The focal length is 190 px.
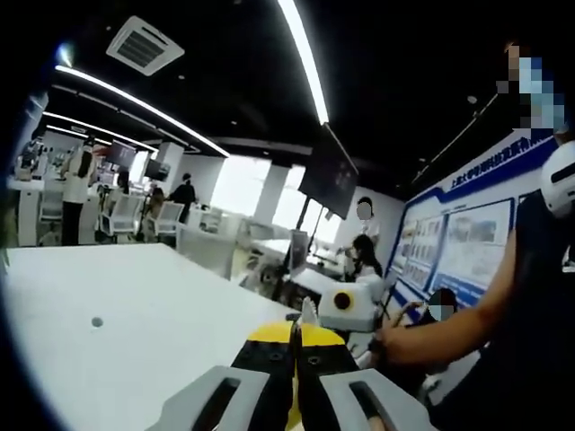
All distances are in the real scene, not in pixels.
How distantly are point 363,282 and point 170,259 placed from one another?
1007 millimetres

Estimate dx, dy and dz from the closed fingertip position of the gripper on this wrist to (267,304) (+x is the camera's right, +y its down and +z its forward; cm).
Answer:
(-13.0, 26.0, 66.9)

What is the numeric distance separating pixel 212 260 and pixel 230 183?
15.468ft

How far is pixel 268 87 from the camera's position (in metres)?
2.193

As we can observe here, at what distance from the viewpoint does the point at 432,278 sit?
1.860m

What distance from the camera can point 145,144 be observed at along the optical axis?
15.378ft

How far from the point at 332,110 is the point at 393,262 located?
3.155 m

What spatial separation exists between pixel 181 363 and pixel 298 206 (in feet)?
15.442

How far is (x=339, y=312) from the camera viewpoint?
215mm

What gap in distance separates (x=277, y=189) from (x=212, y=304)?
464.6cm

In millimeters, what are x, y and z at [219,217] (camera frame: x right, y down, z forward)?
(-1985, -424, 4572)

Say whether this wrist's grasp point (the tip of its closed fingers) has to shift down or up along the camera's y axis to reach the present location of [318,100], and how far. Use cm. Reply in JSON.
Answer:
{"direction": "up", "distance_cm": 154.8}

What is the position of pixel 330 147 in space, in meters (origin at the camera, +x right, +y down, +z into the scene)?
(0.158, -0.419, 0.844)

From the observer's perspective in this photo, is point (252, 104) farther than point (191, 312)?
Yes

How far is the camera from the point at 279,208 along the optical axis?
4.974 m

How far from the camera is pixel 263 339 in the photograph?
0.082 metres

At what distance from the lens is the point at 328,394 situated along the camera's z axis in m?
0.045

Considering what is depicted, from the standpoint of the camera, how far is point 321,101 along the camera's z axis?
5.696ft

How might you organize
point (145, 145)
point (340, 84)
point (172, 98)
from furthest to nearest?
point (145, 145)
point (172, 98)
point (340, 84)

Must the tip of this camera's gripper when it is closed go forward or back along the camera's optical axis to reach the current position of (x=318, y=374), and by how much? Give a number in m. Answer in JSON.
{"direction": "back", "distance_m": 0.068}

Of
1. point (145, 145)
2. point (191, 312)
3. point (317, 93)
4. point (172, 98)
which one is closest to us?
point (191, 312)

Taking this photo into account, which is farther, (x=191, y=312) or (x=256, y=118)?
(x=256, y=118)

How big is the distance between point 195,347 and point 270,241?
2431mm

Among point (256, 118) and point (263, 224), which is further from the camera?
point (263, 224)

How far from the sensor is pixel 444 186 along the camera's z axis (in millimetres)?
2219

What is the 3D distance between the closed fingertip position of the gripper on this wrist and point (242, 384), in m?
0.079

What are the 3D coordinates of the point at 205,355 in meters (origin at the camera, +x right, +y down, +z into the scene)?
(-0.236, 0.309, 0.373)
